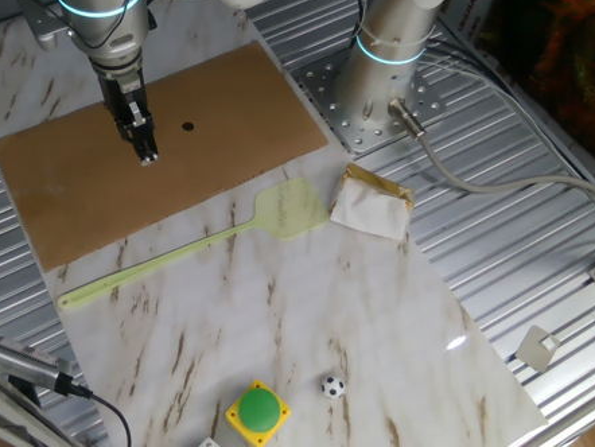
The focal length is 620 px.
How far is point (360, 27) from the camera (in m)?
1.083
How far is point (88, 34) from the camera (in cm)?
71.3
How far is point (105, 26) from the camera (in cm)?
70.1
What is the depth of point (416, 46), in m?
1.063
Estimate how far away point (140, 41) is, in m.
0.753
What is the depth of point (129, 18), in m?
0.709
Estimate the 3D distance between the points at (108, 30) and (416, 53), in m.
0.602
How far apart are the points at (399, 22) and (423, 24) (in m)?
0.044
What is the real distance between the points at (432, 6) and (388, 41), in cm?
9.1
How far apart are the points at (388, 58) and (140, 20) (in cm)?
51.5
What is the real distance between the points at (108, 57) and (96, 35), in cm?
3.7
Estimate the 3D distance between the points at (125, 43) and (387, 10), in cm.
47.3
